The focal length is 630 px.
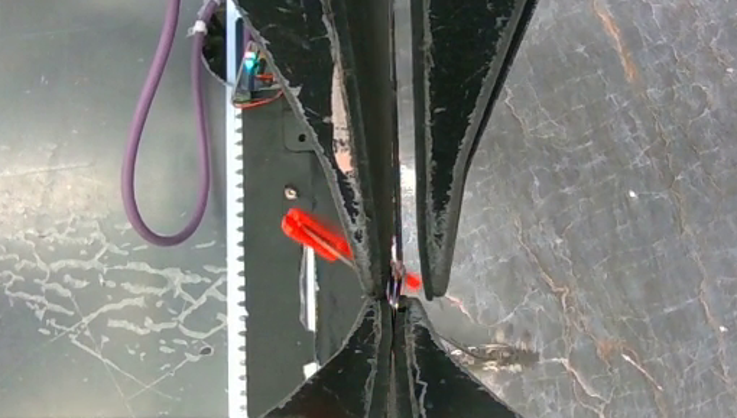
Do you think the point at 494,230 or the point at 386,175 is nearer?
the point at 386,175

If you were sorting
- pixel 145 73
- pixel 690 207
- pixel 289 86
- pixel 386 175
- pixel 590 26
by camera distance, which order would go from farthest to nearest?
pixel 145 73
pixel 590 26
pixel 690 207
pixel 386 175
pixel 289 86

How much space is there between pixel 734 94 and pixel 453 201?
37.5 cm

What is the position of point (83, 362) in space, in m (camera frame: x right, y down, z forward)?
(-0.218, 0.117, 0.483)

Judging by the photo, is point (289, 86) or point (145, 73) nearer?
point (289, 86)

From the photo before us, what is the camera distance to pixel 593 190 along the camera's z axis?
0.422 meters

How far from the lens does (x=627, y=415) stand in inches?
15.67

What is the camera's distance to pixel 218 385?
0.457 metres

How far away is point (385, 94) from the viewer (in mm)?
132

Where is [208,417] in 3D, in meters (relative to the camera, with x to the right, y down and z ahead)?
(-0.116, 0.153, 0.456)

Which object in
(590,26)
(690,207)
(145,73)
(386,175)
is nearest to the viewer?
(386,175)

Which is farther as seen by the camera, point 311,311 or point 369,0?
point 311,311

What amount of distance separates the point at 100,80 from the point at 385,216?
44.5cm

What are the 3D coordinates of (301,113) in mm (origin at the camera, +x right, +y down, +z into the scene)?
(-12, -17, 115)

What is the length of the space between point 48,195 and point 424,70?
18.91 inches

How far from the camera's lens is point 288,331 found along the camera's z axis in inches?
17.76

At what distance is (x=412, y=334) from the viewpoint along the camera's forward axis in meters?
0.114

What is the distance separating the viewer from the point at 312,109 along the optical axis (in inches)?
4.41

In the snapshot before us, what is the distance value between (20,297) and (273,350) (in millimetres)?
213

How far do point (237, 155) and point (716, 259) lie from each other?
13.54 inches

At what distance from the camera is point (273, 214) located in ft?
1.519

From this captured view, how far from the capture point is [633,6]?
432 mm

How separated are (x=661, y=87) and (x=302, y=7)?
0.389m
